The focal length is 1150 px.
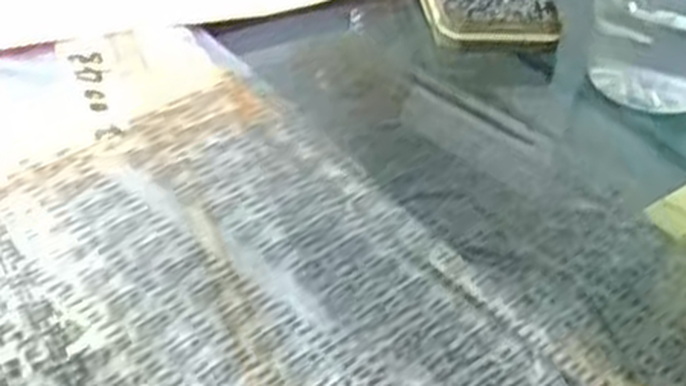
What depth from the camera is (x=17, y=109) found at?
0.47m

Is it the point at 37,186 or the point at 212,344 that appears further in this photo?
the point at 37,186

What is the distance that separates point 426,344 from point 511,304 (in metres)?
0.04

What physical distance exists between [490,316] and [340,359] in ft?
0.18

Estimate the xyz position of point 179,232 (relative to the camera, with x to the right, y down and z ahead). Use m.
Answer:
(-0.057, 0.014, 0.407)

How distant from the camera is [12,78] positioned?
19.03 inches

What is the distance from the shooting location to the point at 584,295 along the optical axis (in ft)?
1.31

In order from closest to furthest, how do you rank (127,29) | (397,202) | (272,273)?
(272,273), (397,202), (127,29)

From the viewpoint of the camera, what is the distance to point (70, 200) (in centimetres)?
42.0

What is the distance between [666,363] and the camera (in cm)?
37.6

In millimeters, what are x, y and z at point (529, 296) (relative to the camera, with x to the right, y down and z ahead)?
(65, 36, 397)

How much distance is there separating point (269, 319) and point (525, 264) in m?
0.10

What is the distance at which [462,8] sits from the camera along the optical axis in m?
0.56

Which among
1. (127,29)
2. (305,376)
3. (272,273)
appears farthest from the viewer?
(127,29)

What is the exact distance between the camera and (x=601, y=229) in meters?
0.43

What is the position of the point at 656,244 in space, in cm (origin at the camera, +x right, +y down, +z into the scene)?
(11.9, 2.0, 43.1)

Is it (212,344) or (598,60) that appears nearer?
(212,344)

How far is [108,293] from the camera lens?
380 millimetres

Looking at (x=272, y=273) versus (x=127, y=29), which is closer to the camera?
(x=272, y=273)

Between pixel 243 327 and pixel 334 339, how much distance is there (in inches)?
1.17

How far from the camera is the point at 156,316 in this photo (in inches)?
14.71

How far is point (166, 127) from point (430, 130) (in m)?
0.11

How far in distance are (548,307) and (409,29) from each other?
21.6 centimetres
